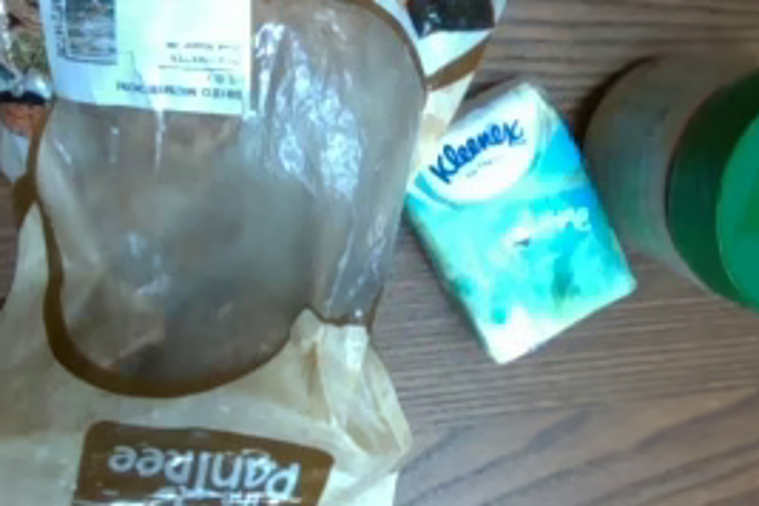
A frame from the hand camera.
Relative to the camera, the small Kleenex pack sits at a depth of 27.5 centimeters.
The brown snack bag has a depth from the camera of 22.1 centimeters.
From the image, the width of the small Kleenex pack is estimated at 5.2 centimeters.
At full length, the small Kleenex pack measures close to 7.3 centimeters.
